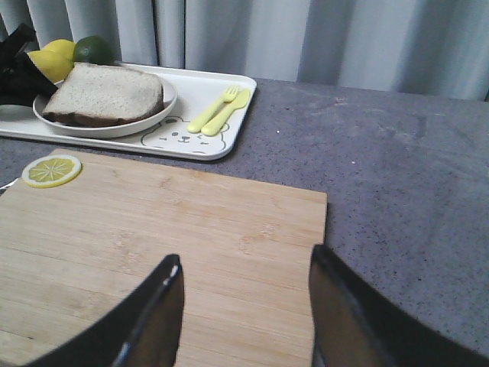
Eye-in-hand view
is the bread at pixel (97,95) thinner than 300 mm across
Yes or no? Yes.
When you look at this photo, can you tell me which of the two, the tray at pixel (169,139) or the wooden cutting board at pixel (84,240), is positioned farther away from the camera that took it? tray
Can you tell how far the bread at pixel (97,95) is from the camera? In millimetres, please. Digits only. 502
What's the camera's distance to the plate at pixel (112,131)? In millimetres, please. Digits only. 482
